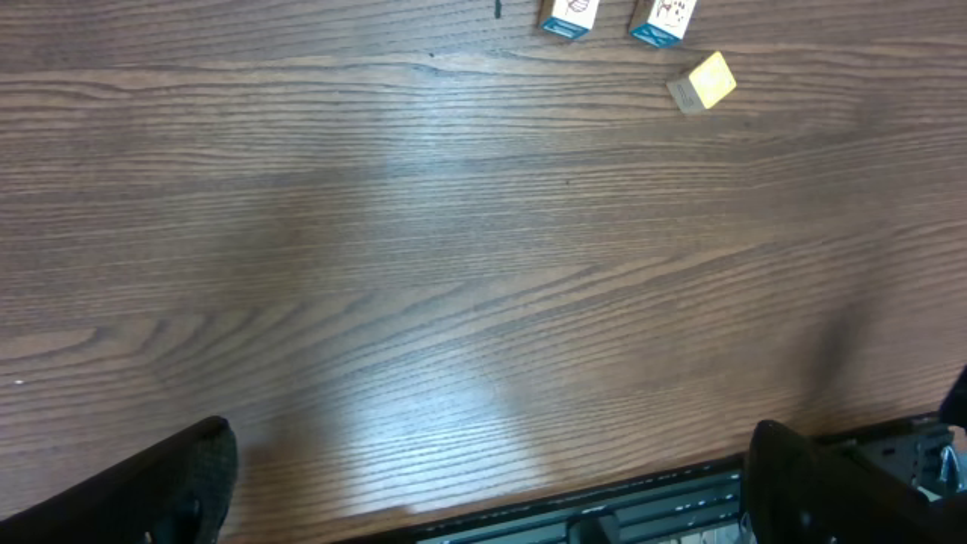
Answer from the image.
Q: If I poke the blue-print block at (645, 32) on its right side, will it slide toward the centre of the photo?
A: yes
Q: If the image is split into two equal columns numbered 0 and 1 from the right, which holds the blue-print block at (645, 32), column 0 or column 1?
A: column 0
